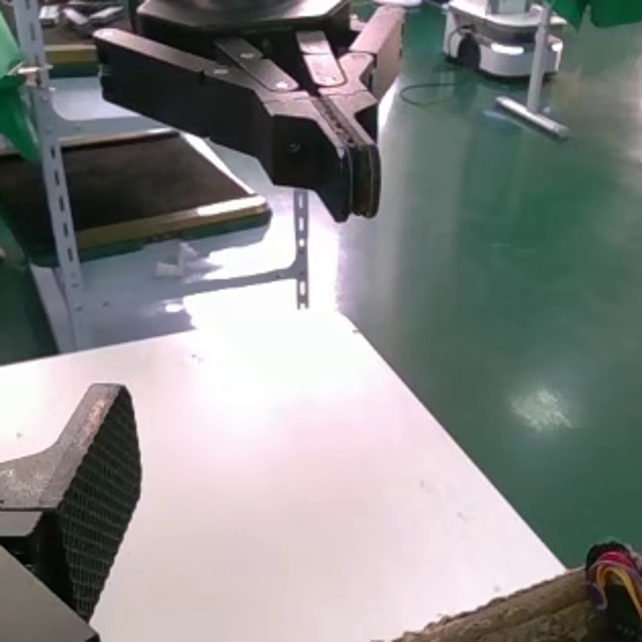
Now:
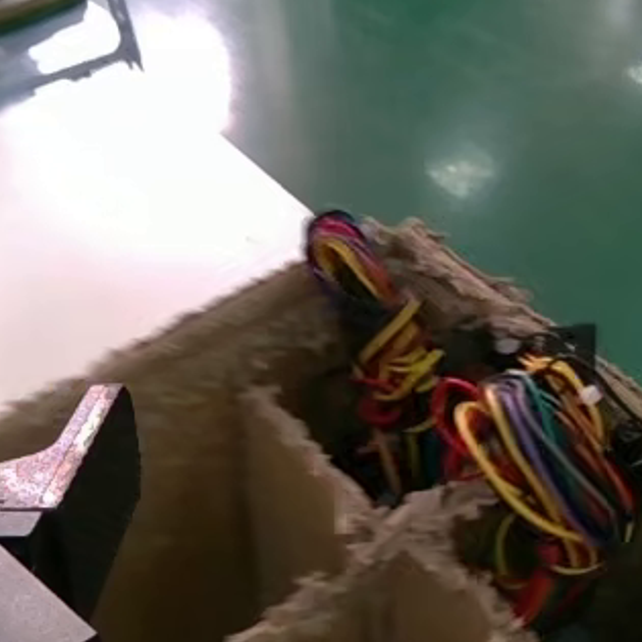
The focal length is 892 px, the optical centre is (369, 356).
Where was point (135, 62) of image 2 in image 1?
[303, 282]
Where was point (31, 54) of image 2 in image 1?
[216, 257]
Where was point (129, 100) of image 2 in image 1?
[330, 333]
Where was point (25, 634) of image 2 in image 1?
on the gripper
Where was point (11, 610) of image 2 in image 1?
on the gripper
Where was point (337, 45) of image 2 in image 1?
[466, 284]
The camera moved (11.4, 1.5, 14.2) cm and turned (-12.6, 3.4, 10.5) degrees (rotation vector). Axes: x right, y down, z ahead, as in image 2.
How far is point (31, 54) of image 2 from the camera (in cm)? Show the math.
In image 1: (216, 257)
Lens distortion: small
Without the rotation = (216, 257) rotated by (12.6, -3.4, -10.5) degrees = (117, 86)
Shift in x = 117 - 31 = 86 px
Pixels from centre = 117 - 369 = -252 px
Depth = (focal length * move right - pixels from centre * move ahead) / shift = (892 * 11.4 - (-252) * 14.2) / 86 = (10168.8 - (-3578.4)) / 86 = 13747.2 / 86 = 159.9 cm
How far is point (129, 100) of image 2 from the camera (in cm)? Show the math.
In image 1: (330, 333)
Lens distortion: small
Without the rotation = (330, 333) rotated by (12.6, -3.4, -10.5) degrees = (253, 146)
Shift in x = 253 - 129 = 124 px
Pixels from centre = 253 - 369 = -116 px
Depth = (focal length * move right - pixels from centre * move ahead) / shift = (892 * 11.4 - (-116) * 14.2) / 124 = (10168.8 - (-1647.2)) / 124 = 11816 / 124 = 95.3 cm
